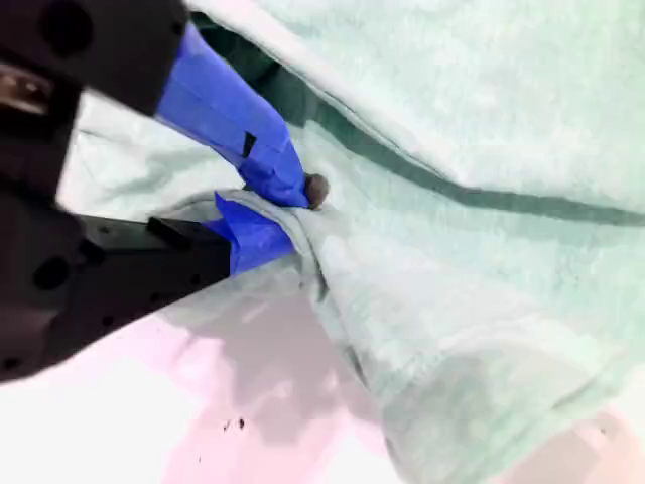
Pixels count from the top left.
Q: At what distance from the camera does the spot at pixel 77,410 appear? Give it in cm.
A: 22.8 centimetres
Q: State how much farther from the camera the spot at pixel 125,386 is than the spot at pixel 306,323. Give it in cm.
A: 4.7 centimetres
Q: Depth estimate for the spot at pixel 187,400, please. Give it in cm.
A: 19.3 centimetres
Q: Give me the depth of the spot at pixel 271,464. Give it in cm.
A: 16.8 centimetres
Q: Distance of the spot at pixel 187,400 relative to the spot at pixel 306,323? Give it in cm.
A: 7.4 centimetres
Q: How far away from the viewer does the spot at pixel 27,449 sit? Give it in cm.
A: 23.8 centimetres
